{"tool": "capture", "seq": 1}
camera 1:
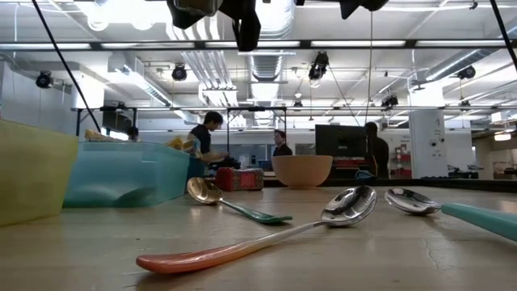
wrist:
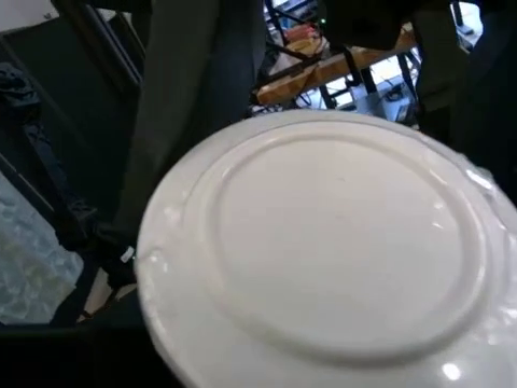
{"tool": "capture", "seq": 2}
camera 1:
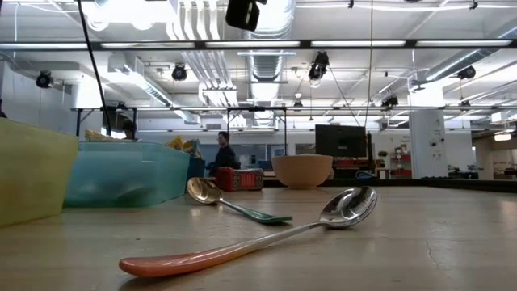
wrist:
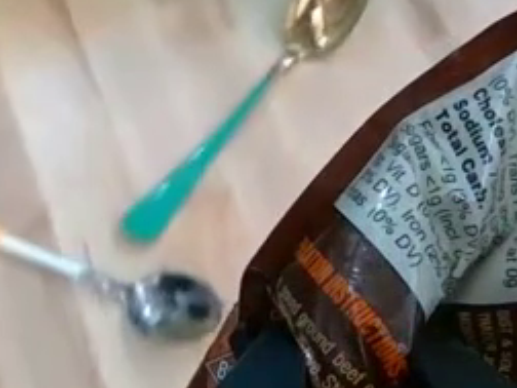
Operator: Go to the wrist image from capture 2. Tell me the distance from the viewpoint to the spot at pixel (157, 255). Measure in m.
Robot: It's about 0.33 metres away.
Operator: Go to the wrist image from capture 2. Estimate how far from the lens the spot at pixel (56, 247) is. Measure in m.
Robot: Close to 0.34 metres.
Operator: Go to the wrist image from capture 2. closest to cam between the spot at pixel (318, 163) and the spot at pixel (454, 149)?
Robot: It's the spot at pixel (454, 149).
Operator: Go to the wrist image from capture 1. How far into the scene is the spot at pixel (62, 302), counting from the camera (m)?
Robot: 2.19 metres, roughly.
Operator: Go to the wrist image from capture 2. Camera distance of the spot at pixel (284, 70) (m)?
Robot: About 0.38 metres from the camera.
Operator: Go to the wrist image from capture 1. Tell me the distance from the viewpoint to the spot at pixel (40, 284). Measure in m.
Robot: The depth is 2.12 metres.
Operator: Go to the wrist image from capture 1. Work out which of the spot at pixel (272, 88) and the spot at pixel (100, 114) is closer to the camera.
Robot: The nearer one is the spot at pixel (272, 88).
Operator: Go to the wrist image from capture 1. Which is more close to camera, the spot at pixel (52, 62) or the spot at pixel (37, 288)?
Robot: The spot at pixel (37, 288) is closest.
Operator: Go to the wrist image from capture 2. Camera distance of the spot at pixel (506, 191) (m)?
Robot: Looks like 0.10 metres.
